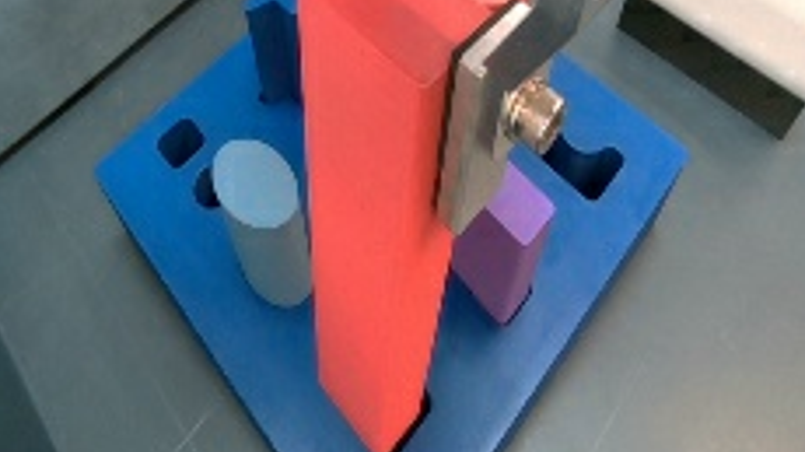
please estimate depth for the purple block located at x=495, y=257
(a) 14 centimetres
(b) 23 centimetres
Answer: (b)
